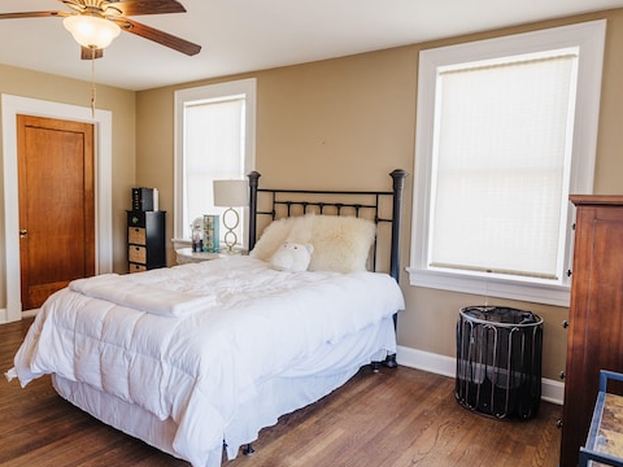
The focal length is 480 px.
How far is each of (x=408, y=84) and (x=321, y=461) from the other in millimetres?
2626

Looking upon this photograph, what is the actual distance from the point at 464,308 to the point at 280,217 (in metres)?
1.75

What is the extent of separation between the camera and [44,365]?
8.16 ft

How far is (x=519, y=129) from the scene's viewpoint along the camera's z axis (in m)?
3.22

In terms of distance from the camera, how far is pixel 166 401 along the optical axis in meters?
2.03

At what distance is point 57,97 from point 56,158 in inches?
23.9

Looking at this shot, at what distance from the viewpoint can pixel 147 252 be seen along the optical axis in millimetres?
4961

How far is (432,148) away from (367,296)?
1202 millimetres

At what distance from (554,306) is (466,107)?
145 centimetres

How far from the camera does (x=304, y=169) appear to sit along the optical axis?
13.6 feet

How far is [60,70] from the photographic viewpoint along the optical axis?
4427 mm

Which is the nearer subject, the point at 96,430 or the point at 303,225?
the point at 96,430

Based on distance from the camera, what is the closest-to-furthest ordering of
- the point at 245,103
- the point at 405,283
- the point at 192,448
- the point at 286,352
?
1. the point at 192,448
2. the point at 286,352
3. the point at 405,283
4. the point at 245,103

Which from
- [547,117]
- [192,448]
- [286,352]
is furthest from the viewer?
[547,117]

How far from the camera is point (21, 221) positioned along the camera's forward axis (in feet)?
14.8

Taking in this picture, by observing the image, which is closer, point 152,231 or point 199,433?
point 199,433

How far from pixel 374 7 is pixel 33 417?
310 centimetres

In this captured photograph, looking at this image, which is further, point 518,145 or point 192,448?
point 518,145

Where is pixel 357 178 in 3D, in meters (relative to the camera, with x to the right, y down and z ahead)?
(0.36, -0.44, 3.86)

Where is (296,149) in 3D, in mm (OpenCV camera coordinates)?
(-135, -730, 4170)

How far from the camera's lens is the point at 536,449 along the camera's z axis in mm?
2569

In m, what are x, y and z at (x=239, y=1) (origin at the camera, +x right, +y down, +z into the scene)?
(-0.42, -1.36, 2.78)

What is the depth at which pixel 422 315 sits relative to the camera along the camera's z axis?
11.9 ft
